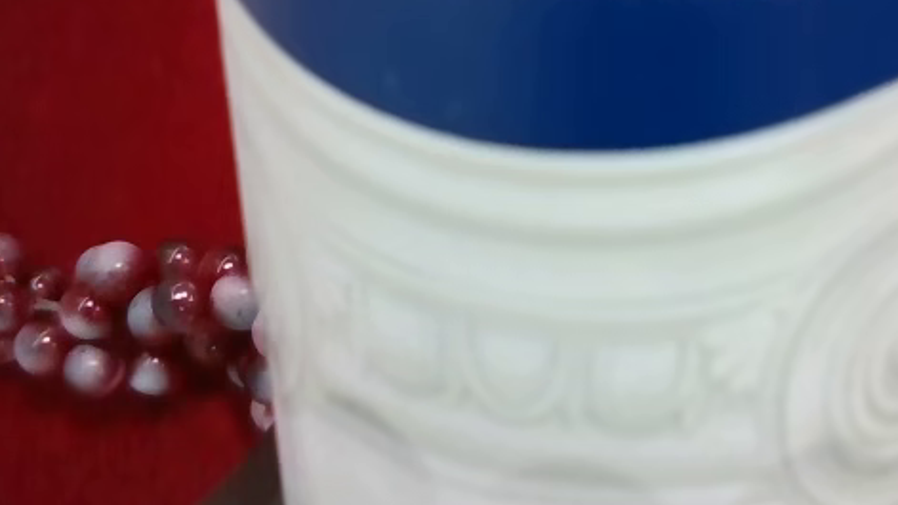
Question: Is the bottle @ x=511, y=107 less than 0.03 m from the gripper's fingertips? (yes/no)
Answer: No.

